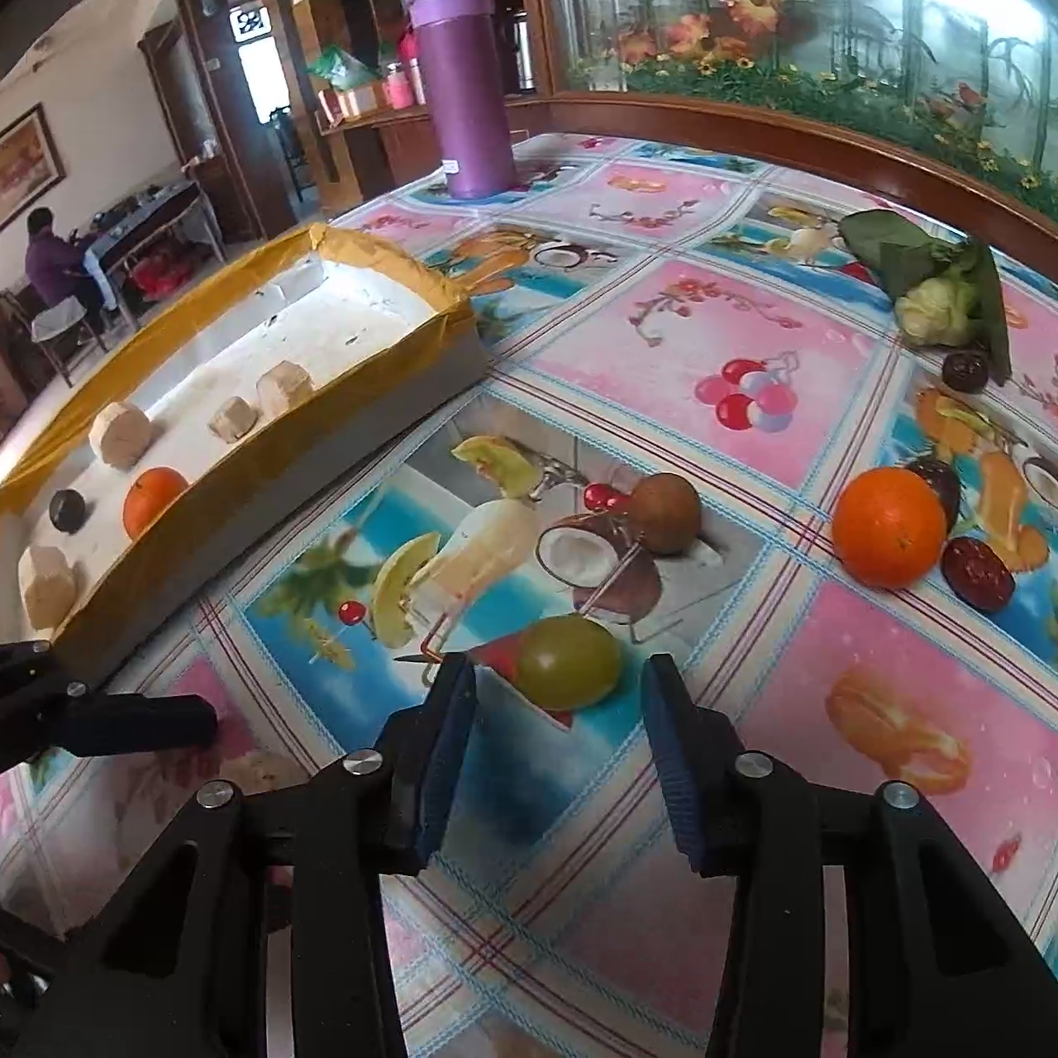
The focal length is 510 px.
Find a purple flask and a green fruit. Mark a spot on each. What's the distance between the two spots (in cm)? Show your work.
Purple flask: at (484, 164), depth ≈ 34.4 cm
Green fruit: at (567, 664), depth ≈ 11.4 cm
Offset across the image ≈ 34.8 cm
Depth offset = 34.4 − 11.4 = 23.0 cm
Straight-line distance = √(offset across the image² + depth offset²) = √(34.8² + 23.0²) = 41.7 cm
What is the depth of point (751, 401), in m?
0.183
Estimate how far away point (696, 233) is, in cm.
28.1
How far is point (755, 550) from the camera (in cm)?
14.6
